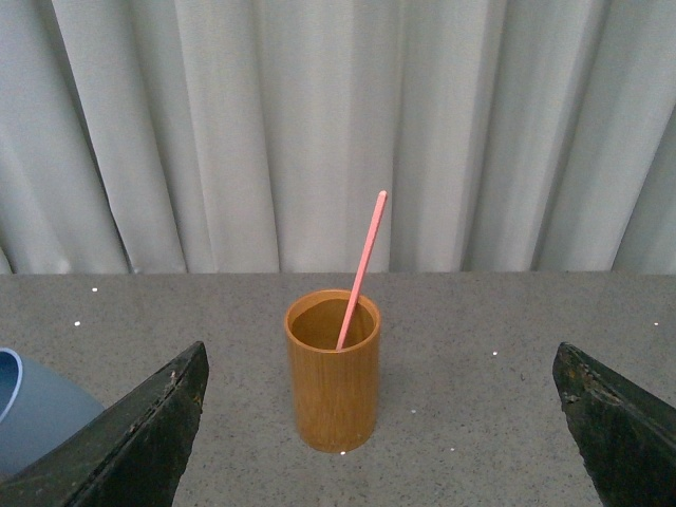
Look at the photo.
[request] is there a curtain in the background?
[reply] yes, a pale grey one
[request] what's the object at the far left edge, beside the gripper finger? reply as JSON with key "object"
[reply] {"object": "blue cup"}
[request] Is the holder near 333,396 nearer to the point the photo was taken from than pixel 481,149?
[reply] Yes.
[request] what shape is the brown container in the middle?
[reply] cylinder, open at the top
